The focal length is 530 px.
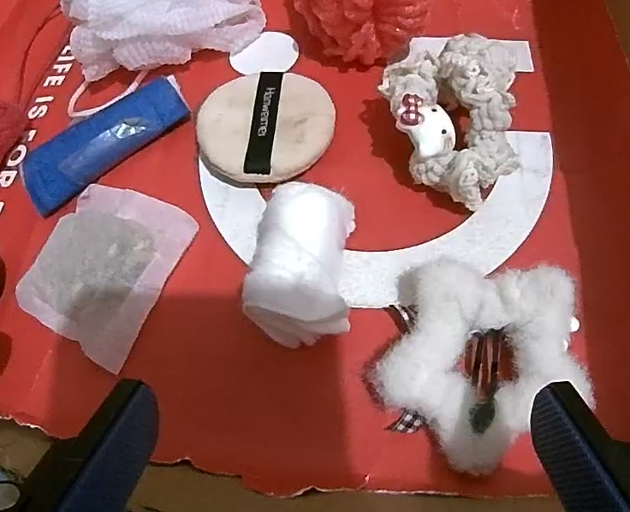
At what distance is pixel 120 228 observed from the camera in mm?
181

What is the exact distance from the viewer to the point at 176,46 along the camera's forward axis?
0.703 ft

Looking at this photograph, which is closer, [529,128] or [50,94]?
[529,128]

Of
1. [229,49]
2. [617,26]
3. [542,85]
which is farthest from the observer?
[229,49]

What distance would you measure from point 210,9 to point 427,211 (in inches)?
4.98

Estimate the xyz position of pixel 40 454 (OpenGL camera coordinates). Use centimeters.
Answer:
(-8.1, -5.8, -13.3)

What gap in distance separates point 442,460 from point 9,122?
231 millimetres

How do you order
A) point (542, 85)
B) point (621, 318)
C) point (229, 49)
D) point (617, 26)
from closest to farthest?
1. point (621, 318)
2. point (617, 26)
3. point (542, 85)
4. point (229, 49)

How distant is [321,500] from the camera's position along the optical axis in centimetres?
12.6

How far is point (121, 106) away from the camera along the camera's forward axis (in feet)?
0.658

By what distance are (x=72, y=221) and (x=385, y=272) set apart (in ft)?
0.381

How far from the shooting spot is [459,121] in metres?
0.176

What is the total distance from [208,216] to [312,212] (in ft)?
0.169

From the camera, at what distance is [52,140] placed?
0.199 metres

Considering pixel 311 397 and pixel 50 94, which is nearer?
pixel 311 397

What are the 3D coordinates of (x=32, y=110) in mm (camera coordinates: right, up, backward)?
(-148, 75, -240)

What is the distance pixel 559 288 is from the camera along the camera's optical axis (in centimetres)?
13.9

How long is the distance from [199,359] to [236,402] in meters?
0.019

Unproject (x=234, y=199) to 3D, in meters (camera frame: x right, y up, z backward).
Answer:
(-0.030, 0.021, -0.192)

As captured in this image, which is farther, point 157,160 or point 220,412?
point 157,160

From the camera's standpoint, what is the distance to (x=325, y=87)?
21.5cm

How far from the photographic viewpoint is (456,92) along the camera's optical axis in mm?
168
